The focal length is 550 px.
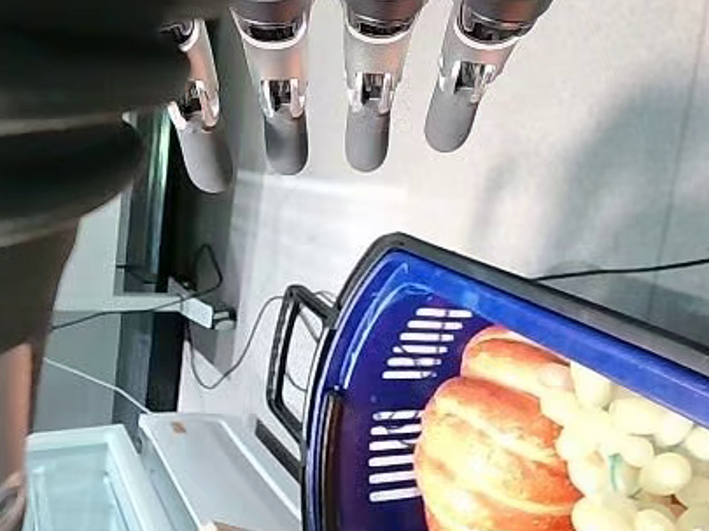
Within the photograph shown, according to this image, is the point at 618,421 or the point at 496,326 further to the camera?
the point at 496,326

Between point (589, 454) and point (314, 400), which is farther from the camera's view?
point (314, 400)

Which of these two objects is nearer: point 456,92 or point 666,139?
point 456,92

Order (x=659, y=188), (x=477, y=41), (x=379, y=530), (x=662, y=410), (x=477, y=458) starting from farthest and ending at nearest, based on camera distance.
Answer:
(x=659, y=188), (x=379, y=530), (x=477, y=458), (x=662, y=410), (x=477, y=41)

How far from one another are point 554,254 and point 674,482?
489 millimetres

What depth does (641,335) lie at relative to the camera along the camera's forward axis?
0.29 m

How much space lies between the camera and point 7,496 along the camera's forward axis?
0.231 ft

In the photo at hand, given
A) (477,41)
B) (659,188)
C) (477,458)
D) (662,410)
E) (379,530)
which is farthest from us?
(659,188)

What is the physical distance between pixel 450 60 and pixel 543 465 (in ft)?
1.13

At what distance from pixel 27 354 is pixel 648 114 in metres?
0.79

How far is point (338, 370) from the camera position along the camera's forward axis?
516 mm

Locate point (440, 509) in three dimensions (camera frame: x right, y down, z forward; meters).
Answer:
(0.069, 0.197, 0.444)

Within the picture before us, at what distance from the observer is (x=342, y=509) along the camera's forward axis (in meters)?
0.52

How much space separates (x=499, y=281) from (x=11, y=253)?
34.6 centimetres

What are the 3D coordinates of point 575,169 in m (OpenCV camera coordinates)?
(0.297, -0.130, 0.783)

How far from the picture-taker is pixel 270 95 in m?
0.16

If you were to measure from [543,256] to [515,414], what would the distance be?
1.399 ft

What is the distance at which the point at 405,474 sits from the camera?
1.823ft

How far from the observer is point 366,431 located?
0.54m

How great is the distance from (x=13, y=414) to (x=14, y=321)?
0.01 meters

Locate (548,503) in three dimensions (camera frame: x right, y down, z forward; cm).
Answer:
(14.5, 17.9, 41.7)

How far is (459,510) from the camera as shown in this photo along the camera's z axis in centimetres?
43.0

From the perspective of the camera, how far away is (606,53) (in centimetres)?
77.0
